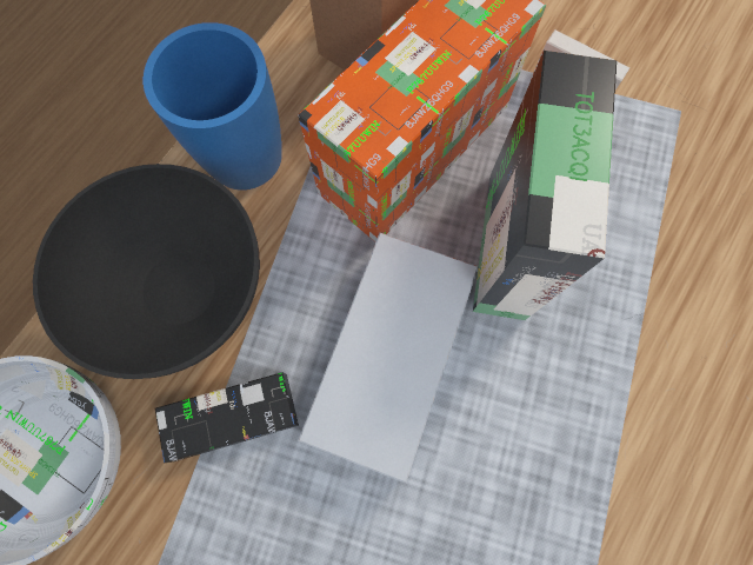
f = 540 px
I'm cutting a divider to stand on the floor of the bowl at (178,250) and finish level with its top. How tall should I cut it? 4.9 cm.
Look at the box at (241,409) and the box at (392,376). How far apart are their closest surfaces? 0.7 cm.
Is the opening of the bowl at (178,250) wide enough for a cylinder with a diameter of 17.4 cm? Nope.
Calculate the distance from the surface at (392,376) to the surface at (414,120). 13.2 cm.
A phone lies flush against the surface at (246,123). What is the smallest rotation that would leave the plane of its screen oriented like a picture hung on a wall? 1 degree.
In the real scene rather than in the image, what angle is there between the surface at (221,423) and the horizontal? 0 degrees.
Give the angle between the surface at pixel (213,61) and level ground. 88 degrees.
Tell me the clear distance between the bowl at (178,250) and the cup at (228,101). 0.9 cm.
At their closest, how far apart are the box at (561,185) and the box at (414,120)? 2.4 cm.
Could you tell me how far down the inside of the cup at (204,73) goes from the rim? 8.3 cm.
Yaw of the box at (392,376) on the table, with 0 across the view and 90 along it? 70 degrees.
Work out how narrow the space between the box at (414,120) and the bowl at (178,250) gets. 4.6 cm.
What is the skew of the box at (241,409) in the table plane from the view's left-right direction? 16 degrees.
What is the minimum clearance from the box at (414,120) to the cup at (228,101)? 2.7 cm.
